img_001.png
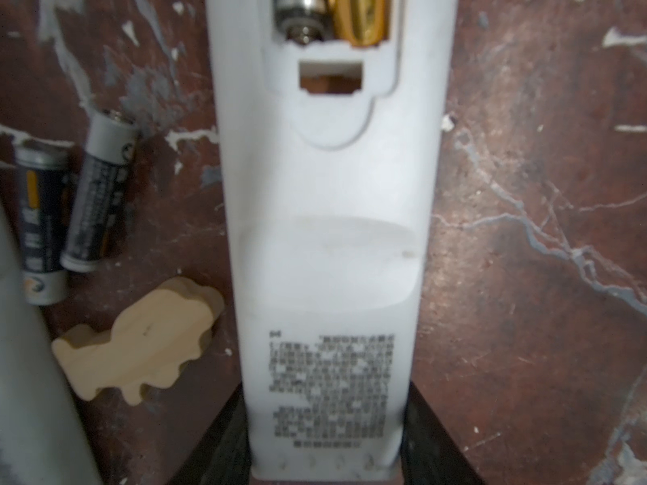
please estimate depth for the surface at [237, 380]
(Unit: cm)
9.8 cm
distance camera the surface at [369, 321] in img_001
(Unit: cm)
6.8 cm
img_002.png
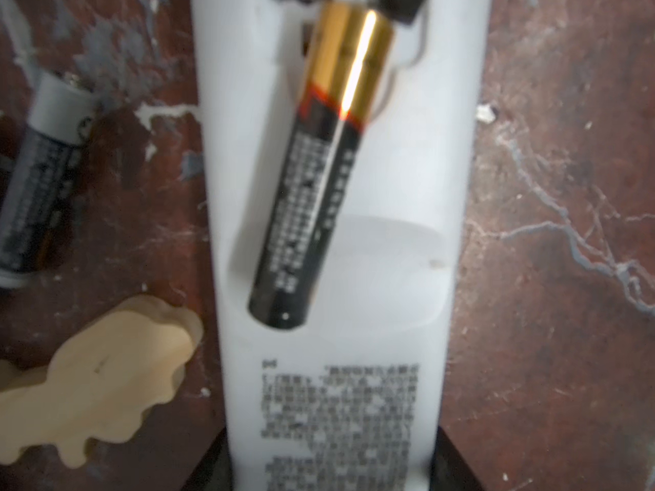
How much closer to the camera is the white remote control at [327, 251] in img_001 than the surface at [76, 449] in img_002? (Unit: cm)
2.3 cm
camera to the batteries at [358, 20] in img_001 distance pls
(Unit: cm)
5.2 cm
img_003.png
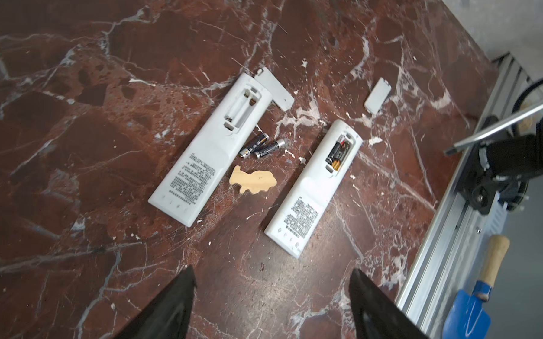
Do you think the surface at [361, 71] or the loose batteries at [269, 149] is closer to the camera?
The loose batteries at [269, 149]
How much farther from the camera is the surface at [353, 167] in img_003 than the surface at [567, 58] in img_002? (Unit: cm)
22.8 cm
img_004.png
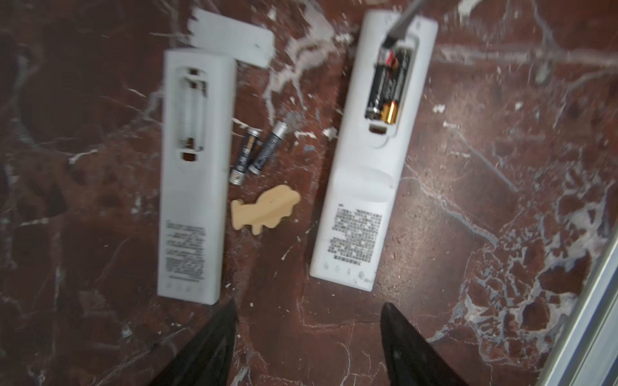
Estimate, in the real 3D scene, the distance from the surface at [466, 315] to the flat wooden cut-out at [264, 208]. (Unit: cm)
18.1 cm
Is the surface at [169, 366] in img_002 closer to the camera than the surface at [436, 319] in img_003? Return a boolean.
True
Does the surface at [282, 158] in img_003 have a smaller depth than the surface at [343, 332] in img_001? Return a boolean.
False
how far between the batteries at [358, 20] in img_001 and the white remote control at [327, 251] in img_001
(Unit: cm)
4.4 cm
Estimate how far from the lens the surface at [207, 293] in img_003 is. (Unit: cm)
22.0 cm
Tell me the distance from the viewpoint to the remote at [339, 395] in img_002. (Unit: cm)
7.1 cm
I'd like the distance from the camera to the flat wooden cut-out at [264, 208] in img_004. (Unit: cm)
17.0 cm
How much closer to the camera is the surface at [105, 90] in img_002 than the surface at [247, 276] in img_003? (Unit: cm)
16.2 cm
